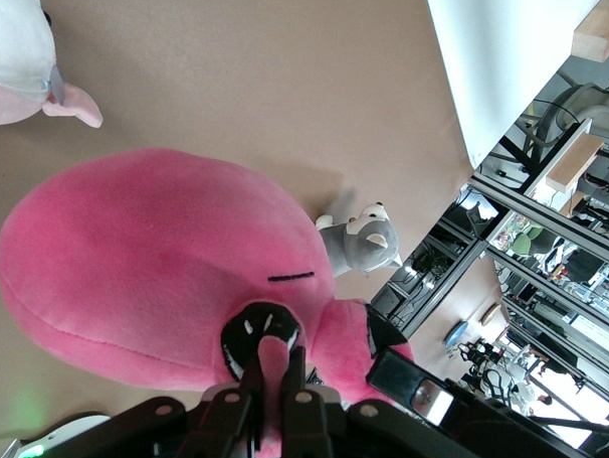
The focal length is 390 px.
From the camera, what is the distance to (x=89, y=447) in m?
0.093

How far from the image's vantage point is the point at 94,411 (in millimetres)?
678

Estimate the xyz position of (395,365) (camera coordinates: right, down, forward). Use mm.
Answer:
(53, 79, 224)

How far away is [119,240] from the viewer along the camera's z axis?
0.180 meters

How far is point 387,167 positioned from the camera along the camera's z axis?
84.5 centimetres

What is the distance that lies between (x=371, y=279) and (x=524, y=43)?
682mm

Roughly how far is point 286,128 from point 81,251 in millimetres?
470

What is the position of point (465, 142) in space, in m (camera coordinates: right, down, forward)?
(0.418, -0.224, 1.012)

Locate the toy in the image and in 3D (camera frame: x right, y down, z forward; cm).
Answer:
(149,273), at (-7.1, 2.0, 17.8)

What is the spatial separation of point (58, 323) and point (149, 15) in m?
0.362

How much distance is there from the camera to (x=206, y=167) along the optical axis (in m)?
0.208

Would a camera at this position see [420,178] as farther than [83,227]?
Yes

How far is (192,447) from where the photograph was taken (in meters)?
0.088

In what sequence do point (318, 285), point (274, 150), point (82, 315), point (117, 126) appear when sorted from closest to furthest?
point (82, 315)
point (318, 285)
point (117, 126)
point (274, 150)

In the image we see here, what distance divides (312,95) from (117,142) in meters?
0.295

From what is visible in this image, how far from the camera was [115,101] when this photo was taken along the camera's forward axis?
0.430 metres

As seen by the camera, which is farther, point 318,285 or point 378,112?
point 378,112

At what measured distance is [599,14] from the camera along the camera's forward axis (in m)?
1.046
